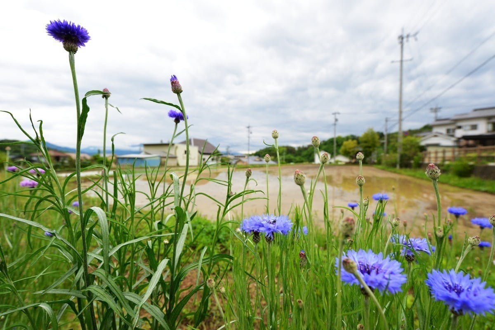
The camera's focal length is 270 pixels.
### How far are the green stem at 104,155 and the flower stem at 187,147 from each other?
The direct distance between the green stem at 104,155 and the flower stem at 187,147 works out to 11.4 centimetres.

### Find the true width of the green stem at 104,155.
The green stem at 104,155 has a width of 0.3 centimetres.

